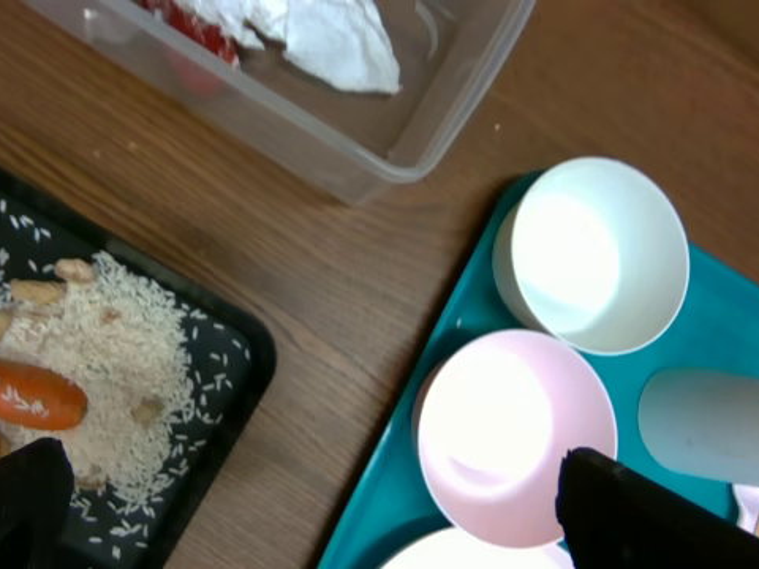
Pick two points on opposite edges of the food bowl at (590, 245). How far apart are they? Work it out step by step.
Actual size ≈ 12.3 cm
Edges: (509, 214), (685, 294)
Apparent size = √((685 - 509)² + (294 - 214)²) = 193 px
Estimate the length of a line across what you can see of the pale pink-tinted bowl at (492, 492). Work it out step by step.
Actual size ≈ 12.1 cm
Edges: (452, 521), (568, 347)
Apparent size = √((568 - 452)² + (521 - 347)²) = 209 px
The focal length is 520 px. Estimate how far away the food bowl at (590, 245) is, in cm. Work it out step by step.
Depth = focal length × actual size / apparent size = 520 × 12.3 / 193 = 33.1 cm
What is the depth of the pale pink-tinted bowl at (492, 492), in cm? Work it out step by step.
Depth = focal length × actual size / apparent size = 520 × 12.1 / 209 = 30.1 cm
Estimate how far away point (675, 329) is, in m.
0.367
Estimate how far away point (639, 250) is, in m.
0.339
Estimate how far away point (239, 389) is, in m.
0.306
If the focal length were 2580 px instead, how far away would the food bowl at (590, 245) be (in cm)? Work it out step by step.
Depth = focal length × actual size / apparent size = 2580 × 12.3 / 193 = 164.4 cm
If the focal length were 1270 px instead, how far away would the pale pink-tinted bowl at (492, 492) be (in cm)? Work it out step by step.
Depth = focal length × actual size / apparent size = 1270 × 12.1 / 209 = 73.5 cm
